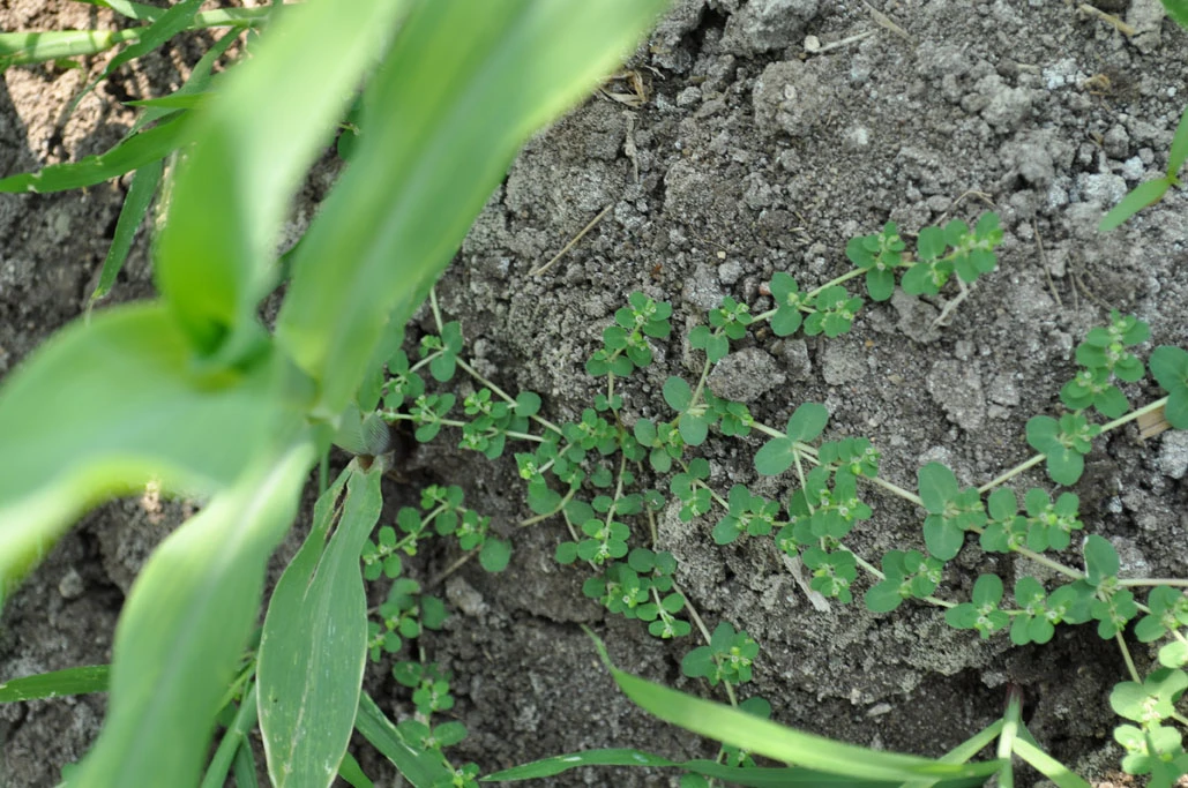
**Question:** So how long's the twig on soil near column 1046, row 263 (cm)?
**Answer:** The length of the twig on soil near column 1046, row 263 is about 2.0 centimeters.

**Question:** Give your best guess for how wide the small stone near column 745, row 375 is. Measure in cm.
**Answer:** Width-wise, the small stone near column 745, row 375 comes in at 1.2 centimeters.

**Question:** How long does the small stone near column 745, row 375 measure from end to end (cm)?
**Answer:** The actual length of the small stone near column 745, row 375 is close to 1.7 centimeters.

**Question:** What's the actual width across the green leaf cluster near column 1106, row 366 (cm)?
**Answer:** To fit around the green leaf cluster near column 1106, row 366, the fingers should spread 1.5 centimeters.

